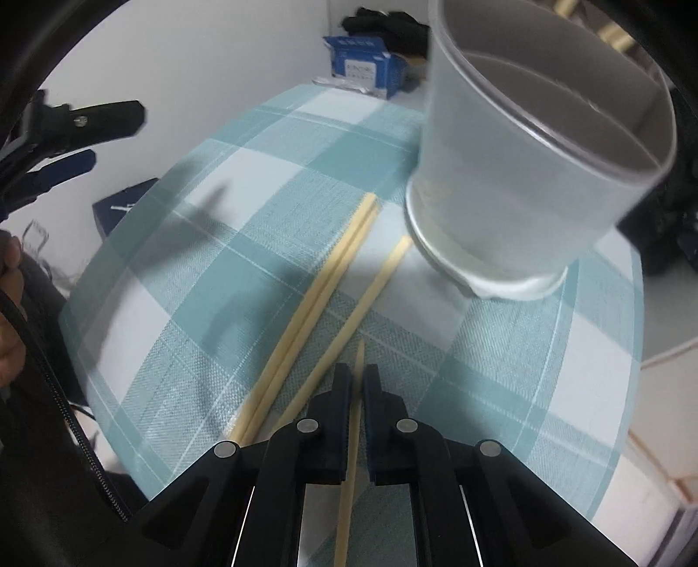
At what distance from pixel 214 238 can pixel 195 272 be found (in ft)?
0.086

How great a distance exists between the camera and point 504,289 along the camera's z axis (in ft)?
0.399

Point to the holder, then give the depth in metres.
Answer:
(524,175), 0.065 metres

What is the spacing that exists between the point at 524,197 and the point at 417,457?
3.36 inches

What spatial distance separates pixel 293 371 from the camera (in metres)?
0.123

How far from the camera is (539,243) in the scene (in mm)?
84

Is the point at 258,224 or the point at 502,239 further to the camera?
the point at 258,224

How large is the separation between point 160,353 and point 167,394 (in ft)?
0.082

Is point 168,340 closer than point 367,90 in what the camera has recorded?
Yes

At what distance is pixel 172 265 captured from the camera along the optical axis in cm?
14.5

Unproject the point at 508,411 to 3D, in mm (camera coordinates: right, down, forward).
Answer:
(77, 56, 113)

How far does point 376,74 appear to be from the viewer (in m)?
0.871

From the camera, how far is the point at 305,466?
6.2 cm

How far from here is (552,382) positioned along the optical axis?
117 mm

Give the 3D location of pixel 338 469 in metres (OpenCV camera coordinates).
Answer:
(-0.005, 0.044, 0.061)

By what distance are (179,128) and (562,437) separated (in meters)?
1.075

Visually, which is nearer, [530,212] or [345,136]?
[530,212]

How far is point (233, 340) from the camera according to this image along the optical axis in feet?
0.421
